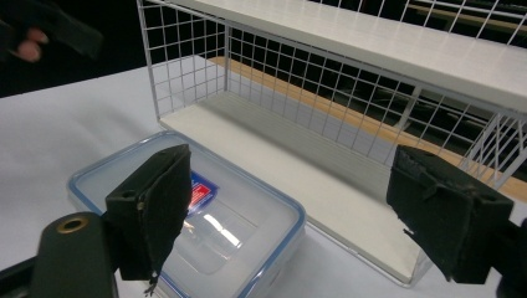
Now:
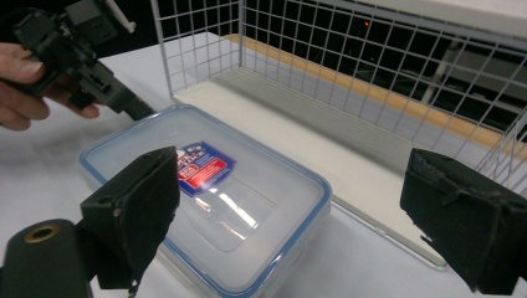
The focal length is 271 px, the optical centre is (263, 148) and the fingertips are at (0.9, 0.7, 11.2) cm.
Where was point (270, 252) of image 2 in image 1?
[250, 271]
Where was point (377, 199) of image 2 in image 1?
[351, 220]
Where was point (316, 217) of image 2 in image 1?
[293, 238]
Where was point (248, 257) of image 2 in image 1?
[229, 278]
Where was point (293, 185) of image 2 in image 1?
[272, 209]
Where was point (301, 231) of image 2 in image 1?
[281, 249]
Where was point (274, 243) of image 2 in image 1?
[254, 263]
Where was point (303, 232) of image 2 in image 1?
[283, 250]
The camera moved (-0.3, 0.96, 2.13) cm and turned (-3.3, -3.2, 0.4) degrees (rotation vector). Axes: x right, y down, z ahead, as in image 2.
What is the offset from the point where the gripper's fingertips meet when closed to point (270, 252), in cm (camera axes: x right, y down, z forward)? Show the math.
Same point in image 1: (250, 271)
Lens distortion: small
With the camera's turn undone = (250, 271) rotated by (3.3, 3.2, -0.4) degrees = (266, 253)
Parallax in x = 266 - 270 = -4 px, too small to triangulate
Estimated depth ≈ 17.1 cm
Right of the camera = (x - centre x) · depth / focal length = (270 - 263) · 17.1 / 271 = 0.4 cm
Down from the camera = (y - centre y) · depth / focal length = (252 - 148) · 17.1 / 271 = 6.6 cm
Offset = (right, down, depth) - fingertips = (0.4, 6.6, 17.1) - (0.9, 0.7, 11.2) = (-0.5, 5.9, 5.9) cm
Between the fingers? no
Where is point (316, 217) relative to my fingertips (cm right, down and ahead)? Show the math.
Same point in image 1: (293, 238)
Lens distortion: small
With the camera's turn undone = (293, 238) rotated by (3.3, 3.2, -0.4) degrees = (308, 221)
Parallax in x = 308 - 316 = -8 px, too small to triangulate
Estimated depth ≈ 19.7 cm
Right of the camera = (x - centre x) · depth / focal length = (316 - 263) · 19.7 / 271 = 3.9 cm
Down from the camera = (y - centre y) · depth / focal length = (217 - 148) · 19.7 / 271 = 5.0 cm
Offset = (right, down, depth) - fingertips = (3.9, 5.0, 19.7) - (0.9, 0.7, 11.2) = (3.0, 4.3, 8.5) cm
Between the fingers? no
